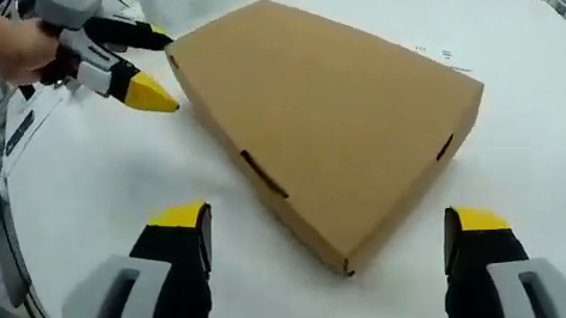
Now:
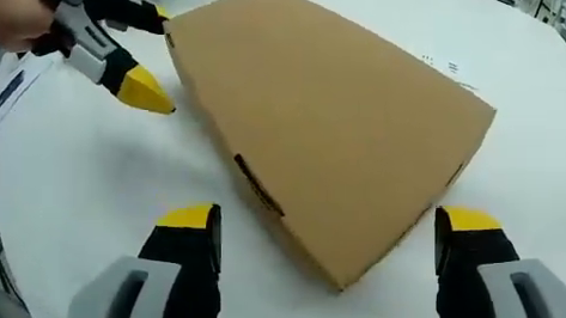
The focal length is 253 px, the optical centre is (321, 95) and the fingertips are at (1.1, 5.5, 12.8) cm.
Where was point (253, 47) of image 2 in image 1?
[247, 57]
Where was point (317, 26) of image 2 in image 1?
[306, 31]
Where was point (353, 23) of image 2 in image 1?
[345, 25]
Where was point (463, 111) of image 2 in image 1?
[452, 90]
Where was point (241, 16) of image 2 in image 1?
[234, 31]
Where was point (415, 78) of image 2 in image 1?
[406, 67]
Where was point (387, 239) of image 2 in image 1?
[384, 209]
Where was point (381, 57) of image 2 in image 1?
[372, 53]
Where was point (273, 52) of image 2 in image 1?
[266, 59]
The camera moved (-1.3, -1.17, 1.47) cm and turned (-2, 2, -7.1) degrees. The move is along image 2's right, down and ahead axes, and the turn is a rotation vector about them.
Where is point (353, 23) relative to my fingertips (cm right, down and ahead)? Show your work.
In image 1: (345, 25)
Lens distortion: small
Without the rotation = (345, 25) rotated by (2, -2, 7.1) degrees = (345, 19)
Parallax in x = 345 − 353 = -8 px, too small to triangulate
Depth by eye ≈ 22.5 cm
Right of the camera ≈ 3.0 cm
Down from the camera ≈ -6.7 cm
From the fingertips = (right, down, depth) − fingertips = (3.0, -6.7, 22.5) − (1.1, 5.5, 12.8) = (1.9, -12.2, 9.7) cm
Between the fingers? no
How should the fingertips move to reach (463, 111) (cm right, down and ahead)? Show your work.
In image 1: (452, 90)
Lens distortion: too large to triangulate
Depth by eye ≈ 14.6 cm
Right of the camera ≈ 9.3 cm
Down from the camera ≈ 1.0 cm
From the fingertips = (right, down, depth) − fingertips = (9.3, 1.0, 14.6) − (1.1, 5.5, 12.8) = (8.2, -4.5, 1.8) cm
Between the fingers? no
